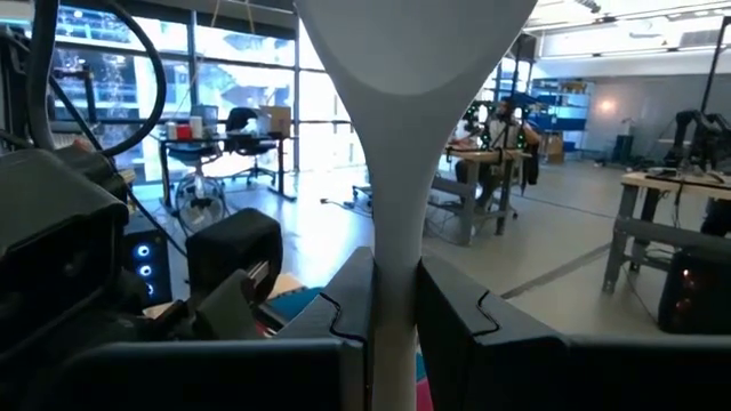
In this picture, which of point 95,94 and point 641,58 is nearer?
point 95,94

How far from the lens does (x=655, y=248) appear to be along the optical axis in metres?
2.573

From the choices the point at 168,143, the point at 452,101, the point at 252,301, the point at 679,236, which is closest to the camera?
the point at 452,101

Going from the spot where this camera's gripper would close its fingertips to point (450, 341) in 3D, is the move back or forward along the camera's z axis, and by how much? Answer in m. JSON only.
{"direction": "back", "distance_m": 0.036}

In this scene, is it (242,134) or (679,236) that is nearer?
(679,236)

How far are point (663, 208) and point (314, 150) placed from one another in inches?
156.65

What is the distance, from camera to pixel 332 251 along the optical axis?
312.3cm

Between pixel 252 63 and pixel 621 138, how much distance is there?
17.128ft

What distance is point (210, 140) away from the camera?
3764mm

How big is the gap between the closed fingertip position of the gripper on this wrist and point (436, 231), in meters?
3.693

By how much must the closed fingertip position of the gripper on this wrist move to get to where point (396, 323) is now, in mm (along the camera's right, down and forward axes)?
(-2, 12, -15)

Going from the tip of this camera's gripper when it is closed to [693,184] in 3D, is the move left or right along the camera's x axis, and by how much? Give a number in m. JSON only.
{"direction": "right", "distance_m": 1.825}

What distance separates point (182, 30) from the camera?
4257 mm

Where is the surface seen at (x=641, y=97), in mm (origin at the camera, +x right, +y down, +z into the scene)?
(3903, -1479, 5157)

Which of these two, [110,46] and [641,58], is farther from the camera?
[641,58]

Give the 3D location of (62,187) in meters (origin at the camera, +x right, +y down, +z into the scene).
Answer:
(-0.092, -0.005, 0.111)

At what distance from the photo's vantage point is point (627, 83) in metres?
5.225

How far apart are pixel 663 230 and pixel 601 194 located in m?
3.106

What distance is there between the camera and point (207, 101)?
176.41 inches

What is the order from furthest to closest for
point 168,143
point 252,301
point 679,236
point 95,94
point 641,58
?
point 641,58
point 95,94
point 168,143
point 679,236
point 252,301

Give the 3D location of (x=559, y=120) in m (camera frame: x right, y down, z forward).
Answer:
(2.928, -1.236, 5.526)

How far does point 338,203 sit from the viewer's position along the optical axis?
14.562ft

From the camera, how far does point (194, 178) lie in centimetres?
367.5

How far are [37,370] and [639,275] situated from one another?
11.720ft

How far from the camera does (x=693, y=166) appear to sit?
232.6 cm

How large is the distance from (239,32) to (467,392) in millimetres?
5243

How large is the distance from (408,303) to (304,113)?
530.7 centimetres
